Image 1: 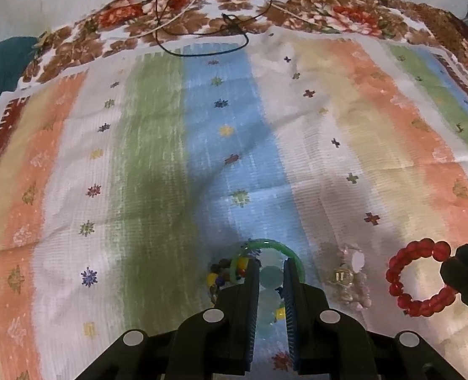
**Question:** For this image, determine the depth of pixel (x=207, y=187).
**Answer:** I'd say 29.5 cm.

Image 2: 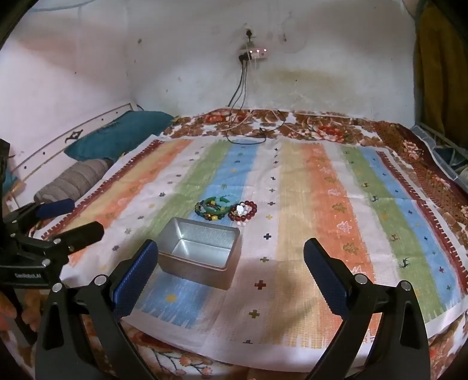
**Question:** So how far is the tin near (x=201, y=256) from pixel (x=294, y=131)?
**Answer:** Close to 77.9 cm.

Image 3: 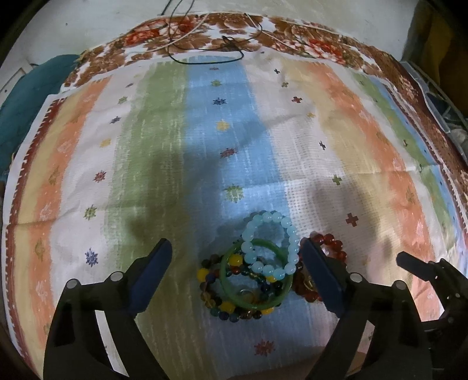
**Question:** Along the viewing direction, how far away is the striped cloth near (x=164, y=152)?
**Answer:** Approximately 22.0 cm.

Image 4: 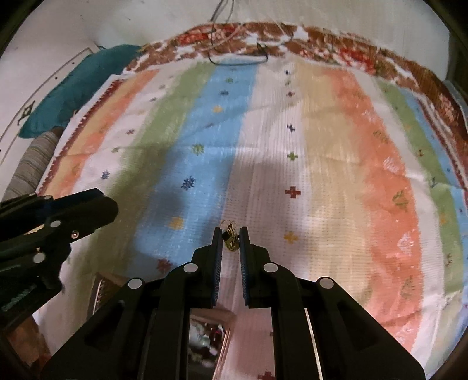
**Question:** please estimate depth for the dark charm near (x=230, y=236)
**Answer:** About 12.4 cm from the camera.

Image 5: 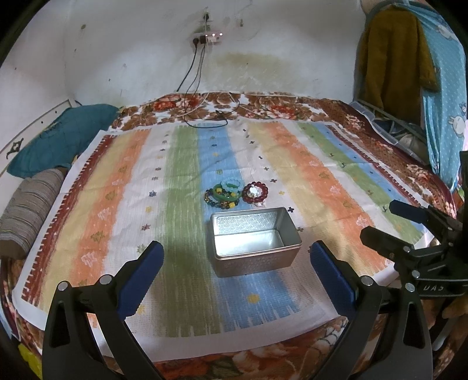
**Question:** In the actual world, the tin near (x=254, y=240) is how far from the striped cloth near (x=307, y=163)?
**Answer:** Estimated: 36.8 cm.

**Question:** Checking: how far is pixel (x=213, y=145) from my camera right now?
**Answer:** Roughly 62.4 cm.

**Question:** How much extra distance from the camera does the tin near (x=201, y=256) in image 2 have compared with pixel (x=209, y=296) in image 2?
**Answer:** I'd say 7.6 cm.

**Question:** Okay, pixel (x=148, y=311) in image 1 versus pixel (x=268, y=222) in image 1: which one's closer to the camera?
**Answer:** Should be pixel (x=148, y=311) in image 1.

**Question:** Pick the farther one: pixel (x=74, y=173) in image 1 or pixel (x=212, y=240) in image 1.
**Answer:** The farther one is pixel (x=74, y=173) in image 1.

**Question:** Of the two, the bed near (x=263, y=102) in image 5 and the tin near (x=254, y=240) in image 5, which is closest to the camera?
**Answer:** I'd say the tin.

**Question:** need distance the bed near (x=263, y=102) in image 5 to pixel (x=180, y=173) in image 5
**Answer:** Close to 72.9 cm.

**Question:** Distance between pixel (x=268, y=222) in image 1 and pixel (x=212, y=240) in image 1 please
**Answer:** Around 6.2 cm, point to point.

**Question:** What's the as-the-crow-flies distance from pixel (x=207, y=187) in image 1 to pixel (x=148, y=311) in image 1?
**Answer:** My estimate is 15.0 cm.

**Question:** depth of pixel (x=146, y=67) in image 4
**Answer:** 53.2 cm.

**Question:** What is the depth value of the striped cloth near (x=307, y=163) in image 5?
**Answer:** I'd estimate 57.6 cm.

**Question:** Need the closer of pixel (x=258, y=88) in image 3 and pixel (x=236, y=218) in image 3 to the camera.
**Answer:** Pixel (x=236, y=218) in image 3, I think.

